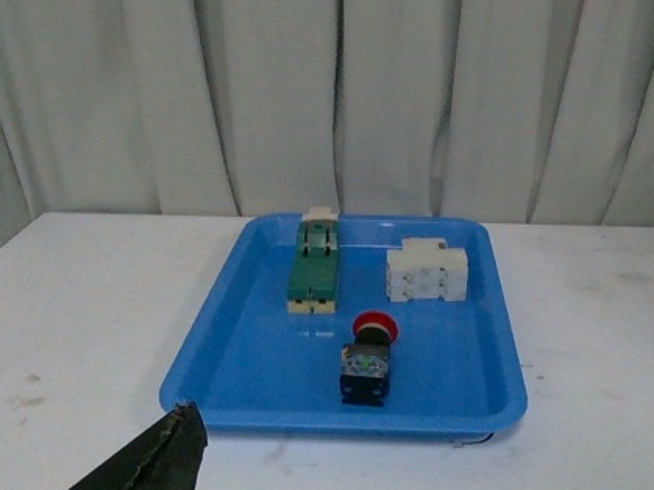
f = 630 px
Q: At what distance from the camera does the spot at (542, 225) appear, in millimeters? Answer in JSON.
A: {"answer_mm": 729}
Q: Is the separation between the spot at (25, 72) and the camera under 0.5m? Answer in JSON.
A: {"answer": false}
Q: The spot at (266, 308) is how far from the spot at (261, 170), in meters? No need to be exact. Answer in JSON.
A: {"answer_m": 0.19}
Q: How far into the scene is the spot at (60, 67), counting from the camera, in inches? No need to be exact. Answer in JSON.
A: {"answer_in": 27}
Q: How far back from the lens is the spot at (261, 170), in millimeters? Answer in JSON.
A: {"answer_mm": 720}
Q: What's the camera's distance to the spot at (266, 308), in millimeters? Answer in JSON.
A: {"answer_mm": 590}
